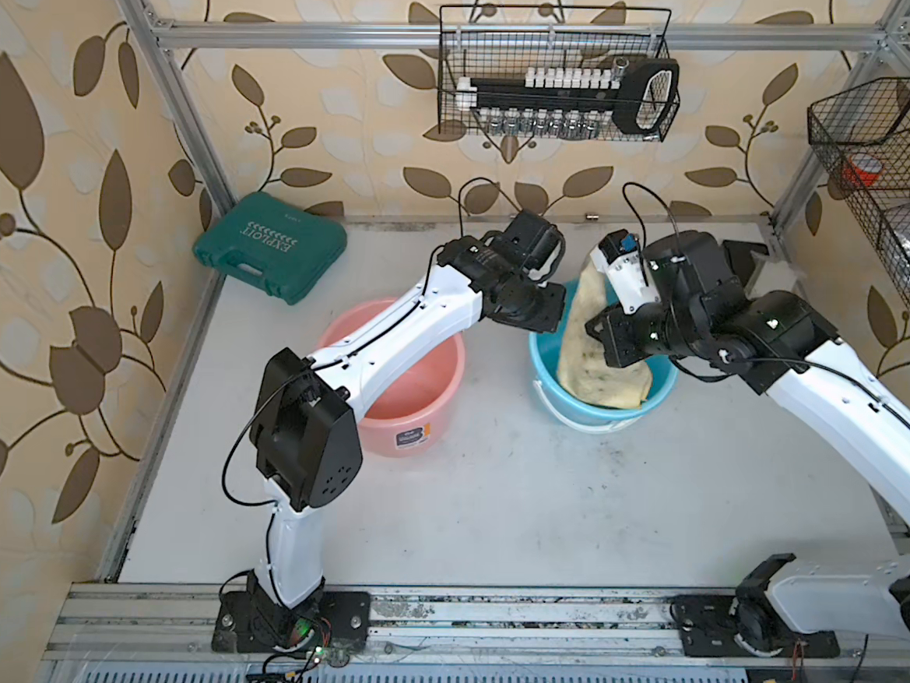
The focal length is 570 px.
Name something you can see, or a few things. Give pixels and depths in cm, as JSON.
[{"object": "green plastic tool case", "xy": [285, 247], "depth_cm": 110.9}]
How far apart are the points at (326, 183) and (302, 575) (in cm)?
77.6
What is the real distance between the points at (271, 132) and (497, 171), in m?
0.448
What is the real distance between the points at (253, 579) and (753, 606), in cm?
57.2
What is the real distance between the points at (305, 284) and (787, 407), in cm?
84.2
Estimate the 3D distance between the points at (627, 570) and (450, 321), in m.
0.502
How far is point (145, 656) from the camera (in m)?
0.727
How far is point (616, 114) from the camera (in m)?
0.868
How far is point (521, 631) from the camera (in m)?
0.754
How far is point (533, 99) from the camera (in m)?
0.851
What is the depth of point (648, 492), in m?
0.878
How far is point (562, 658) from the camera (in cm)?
73.1
